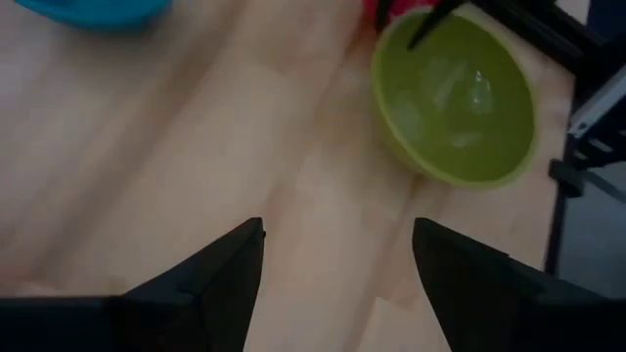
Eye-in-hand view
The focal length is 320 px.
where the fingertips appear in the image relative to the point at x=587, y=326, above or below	Above
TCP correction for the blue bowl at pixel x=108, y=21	17.1 centimeters left, 8.8 centimeters up
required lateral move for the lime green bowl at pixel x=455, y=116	Right
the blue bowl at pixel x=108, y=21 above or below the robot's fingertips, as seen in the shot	Above
